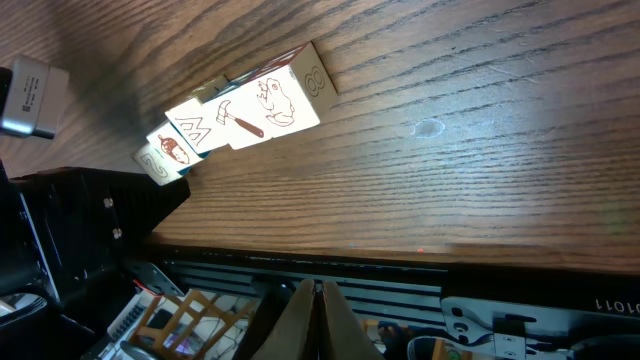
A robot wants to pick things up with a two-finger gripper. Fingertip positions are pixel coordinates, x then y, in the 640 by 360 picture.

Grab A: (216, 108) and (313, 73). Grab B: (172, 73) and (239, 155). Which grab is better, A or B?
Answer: B

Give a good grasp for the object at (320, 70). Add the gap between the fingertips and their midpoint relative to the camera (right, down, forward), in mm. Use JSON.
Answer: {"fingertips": [[183, 57], [249, 154]], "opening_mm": 69, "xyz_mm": [-60, -42, 198]}

